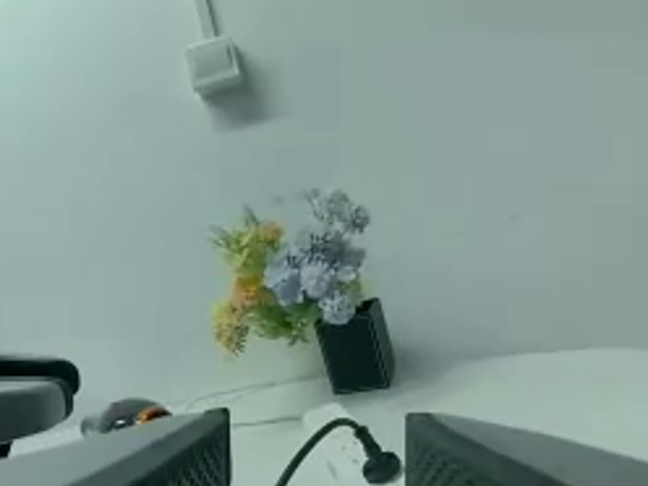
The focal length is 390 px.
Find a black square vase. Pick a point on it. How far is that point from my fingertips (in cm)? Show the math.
Where the fingertips would meet: pixel (280, 401), depth ≈ 10.7 cm
Black square vase: pixel (359, 356), depth ≈ 56.8 cm
Ahead = object depth - fingertip depth = 56.8 - 10.7 = 46.1 cm
Right of the fingertips ≈ 8.7 cm
Down from the fingertips ≈ 15.8 cm
Distance = √(ahead² + right² + down²) = √(46.1² + 8.7² + 15.8²) = 49.5 cm
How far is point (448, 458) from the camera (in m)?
0.083
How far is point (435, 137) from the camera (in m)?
0.694
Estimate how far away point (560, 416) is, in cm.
35.7
